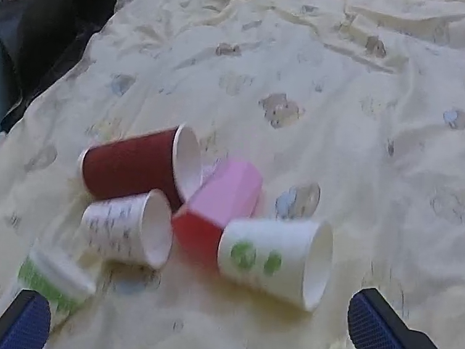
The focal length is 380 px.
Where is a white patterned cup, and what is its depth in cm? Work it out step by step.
Pixel: (127, 227)
Edges: (121, 198), (134, 265)
Size in pixels = sqrt((134 - 121)**2 + (265 - 198)**2) = 68 px
Actual size ~ 6.3 cm
Depth = focal length * actual size / size in pixels = 380 * 6.3 / 68 = 35.2 cm
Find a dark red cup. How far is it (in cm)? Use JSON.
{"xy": [140, 162], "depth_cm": 38.4}
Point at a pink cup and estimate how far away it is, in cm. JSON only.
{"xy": [217, 202], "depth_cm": 34.1}
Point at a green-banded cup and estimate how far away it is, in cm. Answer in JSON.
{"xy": [53, 280], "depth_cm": 29.5}
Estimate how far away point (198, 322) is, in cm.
30.8
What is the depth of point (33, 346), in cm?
9.7
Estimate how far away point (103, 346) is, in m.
0.309
